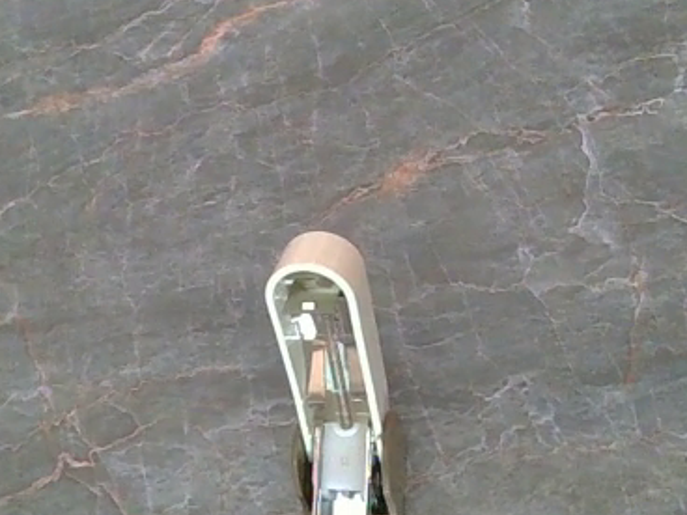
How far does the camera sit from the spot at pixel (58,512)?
Looks like 23.0 cm.
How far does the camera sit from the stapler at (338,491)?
Looks like 19.1 cm.
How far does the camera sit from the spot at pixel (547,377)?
Looks like 21.3 cm.
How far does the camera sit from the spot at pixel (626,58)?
Looks like 25.9 cm.
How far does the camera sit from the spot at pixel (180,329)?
Looks like 25.2 cm.
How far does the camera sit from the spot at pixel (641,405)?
Looks like 20.4 cm.
